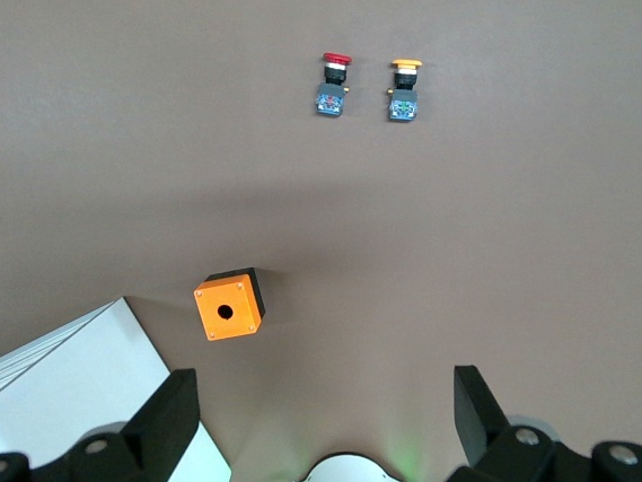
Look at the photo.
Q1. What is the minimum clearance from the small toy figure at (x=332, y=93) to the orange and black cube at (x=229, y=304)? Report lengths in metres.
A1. 0.24 m.

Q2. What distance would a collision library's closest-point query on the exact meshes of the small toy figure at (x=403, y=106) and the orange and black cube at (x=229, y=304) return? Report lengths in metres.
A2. 0.29 m.

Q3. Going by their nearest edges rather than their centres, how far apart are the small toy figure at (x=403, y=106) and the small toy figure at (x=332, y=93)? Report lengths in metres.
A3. 0.05 m.

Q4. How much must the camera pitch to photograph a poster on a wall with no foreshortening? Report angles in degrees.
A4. 73°.

